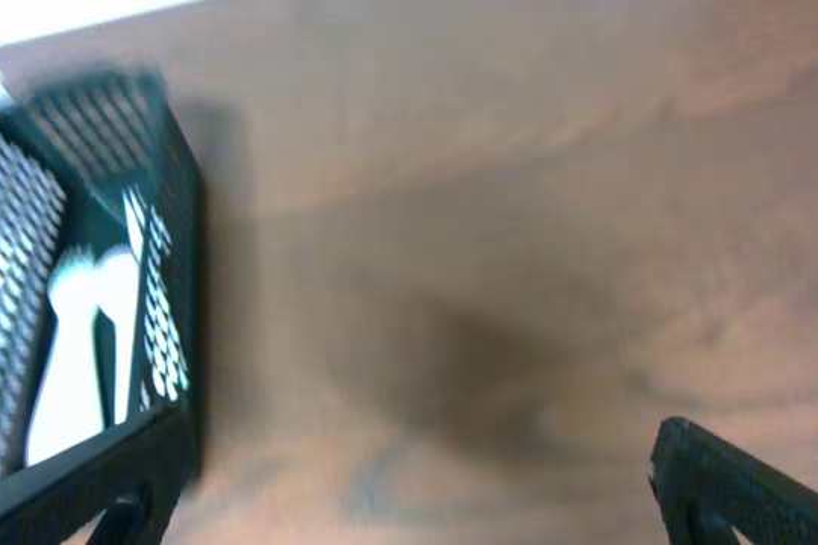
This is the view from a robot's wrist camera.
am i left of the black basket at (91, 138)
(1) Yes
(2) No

(2)

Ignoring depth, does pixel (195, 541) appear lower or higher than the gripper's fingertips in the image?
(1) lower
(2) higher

(1)

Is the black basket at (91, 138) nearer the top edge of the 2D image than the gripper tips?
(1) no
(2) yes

(2)

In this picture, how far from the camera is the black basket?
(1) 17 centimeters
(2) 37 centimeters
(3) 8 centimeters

(2)

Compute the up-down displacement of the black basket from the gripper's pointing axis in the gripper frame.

up: 1 centimeter

